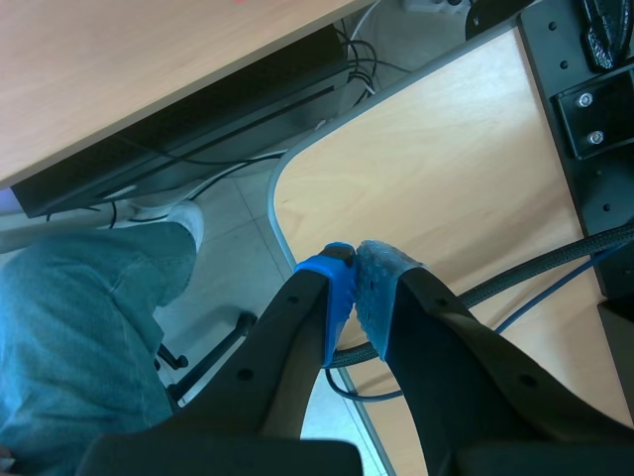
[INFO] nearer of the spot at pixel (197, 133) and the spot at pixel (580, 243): spot at pixel (580, 243)
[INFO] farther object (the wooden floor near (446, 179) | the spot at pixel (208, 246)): spot at pixel (208, 246)
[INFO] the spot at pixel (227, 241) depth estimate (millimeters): 1098
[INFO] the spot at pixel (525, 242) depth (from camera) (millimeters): 329
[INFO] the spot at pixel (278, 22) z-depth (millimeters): 312
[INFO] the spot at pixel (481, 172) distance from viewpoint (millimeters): 318
